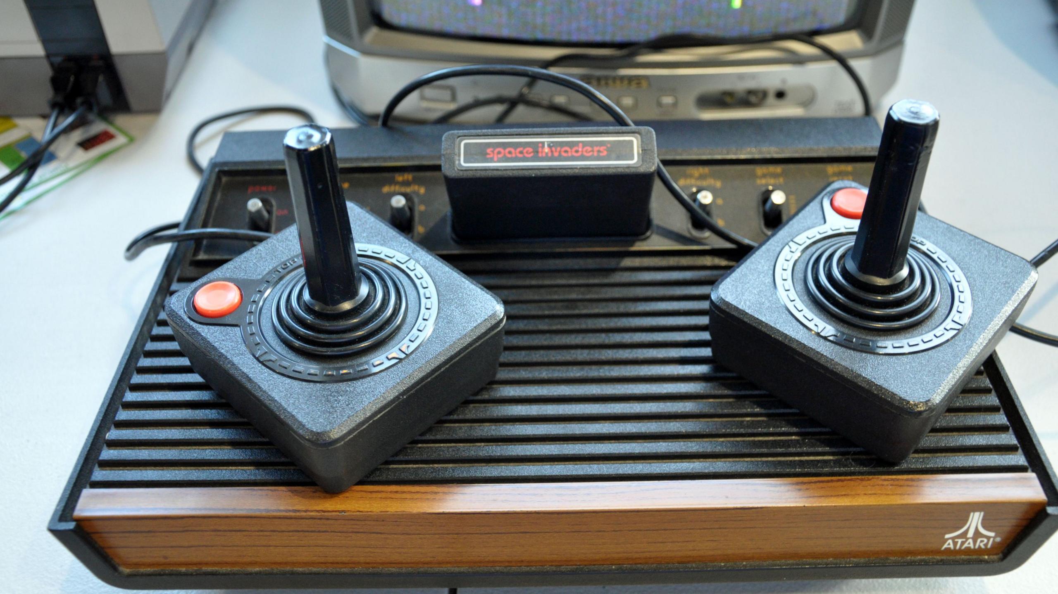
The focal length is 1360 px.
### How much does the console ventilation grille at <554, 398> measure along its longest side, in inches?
It's about 12.4 inches long.

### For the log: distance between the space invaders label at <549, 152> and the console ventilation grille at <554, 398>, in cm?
roughly 9.8 centimetres

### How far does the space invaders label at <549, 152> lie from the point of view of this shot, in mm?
Roughly 527 millimetres from the viewpoint.

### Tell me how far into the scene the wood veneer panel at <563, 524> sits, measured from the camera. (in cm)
46.7 centimetres from the camera.

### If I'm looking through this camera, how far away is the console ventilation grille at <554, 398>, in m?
It's 0.496 metres away.

